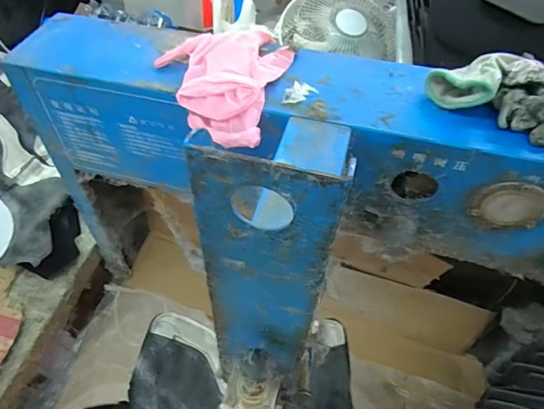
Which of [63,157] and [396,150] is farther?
[63,157]

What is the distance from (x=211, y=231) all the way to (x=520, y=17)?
0.586 metres

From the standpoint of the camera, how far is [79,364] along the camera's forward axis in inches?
25.37

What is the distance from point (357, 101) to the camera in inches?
14.91

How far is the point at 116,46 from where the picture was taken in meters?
0.430

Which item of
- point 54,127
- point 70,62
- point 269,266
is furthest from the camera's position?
point 54,127

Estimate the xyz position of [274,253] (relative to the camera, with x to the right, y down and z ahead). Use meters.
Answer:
(0.001, 0.021, 0.177)

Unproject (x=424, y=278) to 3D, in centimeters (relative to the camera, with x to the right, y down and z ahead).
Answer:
(21.7, 10.6, 60.1)

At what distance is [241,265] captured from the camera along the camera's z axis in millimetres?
193

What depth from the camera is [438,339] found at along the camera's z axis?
0.676 m

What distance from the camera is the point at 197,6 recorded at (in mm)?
1018

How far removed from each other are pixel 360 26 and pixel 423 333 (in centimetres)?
50.7

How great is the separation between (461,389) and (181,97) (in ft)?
2.027

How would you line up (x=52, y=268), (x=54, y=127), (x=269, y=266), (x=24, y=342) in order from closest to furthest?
(x=269, y=266)
(x=54, y=127)
(x=24, y=342)
(x=52, y=268)

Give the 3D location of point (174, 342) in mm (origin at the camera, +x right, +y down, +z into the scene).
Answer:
(-117, 166, 483)

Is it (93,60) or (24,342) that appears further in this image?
(24,342)

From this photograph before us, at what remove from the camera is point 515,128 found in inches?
13.68

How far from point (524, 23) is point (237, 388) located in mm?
588

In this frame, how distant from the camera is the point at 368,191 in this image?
406mm

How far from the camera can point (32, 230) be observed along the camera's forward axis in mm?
638

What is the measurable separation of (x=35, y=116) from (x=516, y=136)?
19.04 inches

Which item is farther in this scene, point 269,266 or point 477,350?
point 477,350

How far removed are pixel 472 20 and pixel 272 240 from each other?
567mm
